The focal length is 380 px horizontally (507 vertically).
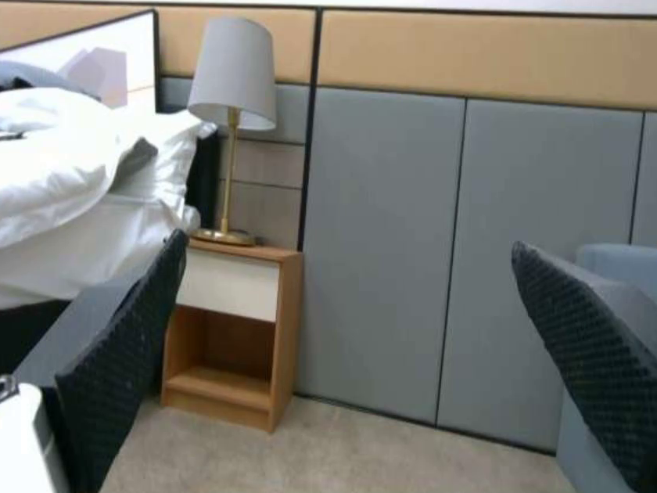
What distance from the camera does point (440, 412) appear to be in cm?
140.1

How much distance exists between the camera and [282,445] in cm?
115.5

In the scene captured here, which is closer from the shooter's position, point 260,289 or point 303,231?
point 260,289

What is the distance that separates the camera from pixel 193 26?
1.557m

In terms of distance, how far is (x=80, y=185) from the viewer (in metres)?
0.857

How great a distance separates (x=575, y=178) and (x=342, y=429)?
101.8 cm

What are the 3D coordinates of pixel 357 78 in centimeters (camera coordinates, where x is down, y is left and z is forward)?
(-46.8, -10.6, 144.4)

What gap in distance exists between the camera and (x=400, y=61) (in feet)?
4.641

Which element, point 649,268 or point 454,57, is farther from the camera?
point 454,57

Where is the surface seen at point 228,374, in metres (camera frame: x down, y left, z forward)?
(0.354, 0.366, 1.393)

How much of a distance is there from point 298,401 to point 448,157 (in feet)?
2.871

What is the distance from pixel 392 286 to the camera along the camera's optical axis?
1.418 metres

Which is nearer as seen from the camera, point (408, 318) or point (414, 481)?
point (414, 481)

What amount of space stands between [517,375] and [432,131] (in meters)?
0.711

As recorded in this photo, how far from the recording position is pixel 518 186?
1340mm

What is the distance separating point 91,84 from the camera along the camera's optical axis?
154.8 cm

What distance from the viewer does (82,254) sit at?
2.984 ft

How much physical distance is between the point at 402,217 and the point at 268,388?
662 mm

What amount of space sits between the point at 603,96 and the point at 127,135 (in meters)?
1.510

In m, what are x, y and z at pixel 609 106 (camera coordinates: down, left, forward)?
(-0.348, -0.935, 1.287)

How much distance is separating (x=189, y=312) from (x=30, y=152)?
2.166 ft
